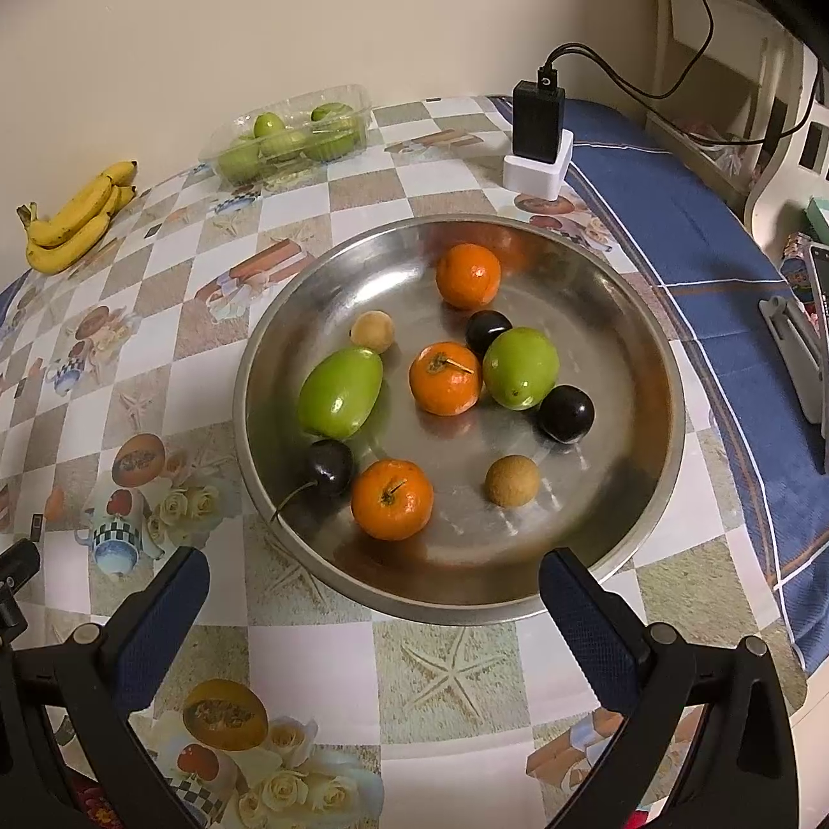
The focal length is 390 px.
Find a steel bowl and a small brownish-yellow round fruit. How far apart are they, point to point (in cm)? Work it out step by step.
Steel bowl: at (470, 568), depth ≈ 17.3 cm
Small brownish-yellow round fruit: at (513, 479), depth ≈ 16.6 cm
Gap in the image plane ≈ 4.6 cm
Depth gap = 17.3 - 16.6 = 0.7 cm
Total distance = √(gap in the image plane² + depth gap²) = √(4.6² + 0.7²) = 4.7 cm
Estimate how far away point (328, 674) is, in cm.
16.3
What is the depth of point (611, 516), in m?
0.158
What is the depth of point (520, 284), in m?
0.226
